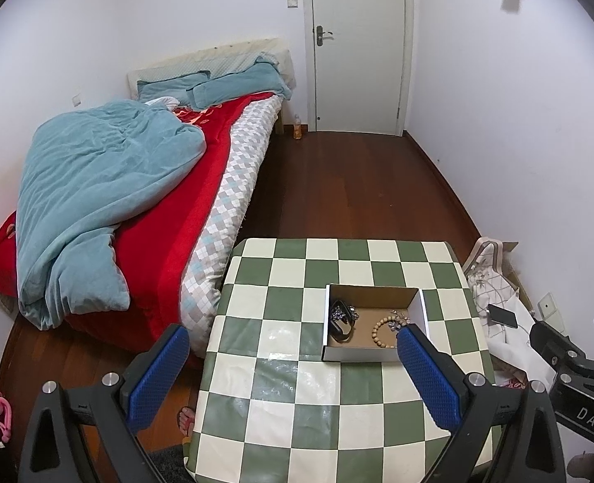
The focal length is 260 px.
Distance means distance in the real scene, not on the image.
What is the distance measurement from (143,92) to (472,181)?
2.67 metres

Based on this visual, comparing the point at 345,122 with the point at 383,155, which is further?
the point at 345,122

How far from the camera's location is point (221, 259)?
0.60 metres

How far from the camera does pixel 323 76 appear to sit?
1831mm

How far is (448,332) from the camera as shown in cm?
41.8

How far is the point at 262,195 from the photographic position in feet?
4.89

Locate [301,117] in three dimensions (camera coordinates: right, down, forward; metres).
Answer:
(0.044, -1.137, 2.129)

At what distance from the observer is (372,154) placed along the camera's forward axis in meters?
1.87

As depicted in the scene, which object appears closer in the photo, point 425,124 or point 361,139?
point 425,124

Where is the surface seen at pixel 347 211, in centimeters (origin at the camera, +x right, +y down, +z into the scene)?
(27.8, -16.7, 137.0)

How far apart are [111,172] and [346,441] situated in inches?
34.51

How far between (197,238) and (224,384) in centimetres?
34.9

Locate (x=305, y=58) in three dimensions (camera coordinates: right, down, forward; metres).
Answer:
(0.082, -1.529, 1.723)

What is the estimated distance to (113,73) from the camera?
1.54 m

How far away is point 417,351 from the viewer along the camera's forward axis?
0.09 metres

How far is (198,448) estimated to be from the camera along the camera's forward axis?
283 millimetres

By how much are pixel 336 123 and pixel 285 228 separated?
1422 millimetres

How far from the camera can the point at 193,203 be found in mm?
665

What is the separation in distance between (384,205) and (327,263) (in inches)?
39.14

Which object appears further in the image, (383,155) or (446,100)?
(383,155)

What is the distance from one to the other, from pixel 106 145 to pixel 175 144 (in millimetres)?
308

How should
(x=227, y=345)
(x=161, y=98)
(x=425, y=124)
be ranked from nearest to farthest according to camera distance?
(x=227, y=345) → (x=161, y=98) → (x=425, y=124)

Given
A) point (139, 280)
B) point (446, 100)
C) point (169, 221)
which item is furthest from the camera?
point (446, 100)
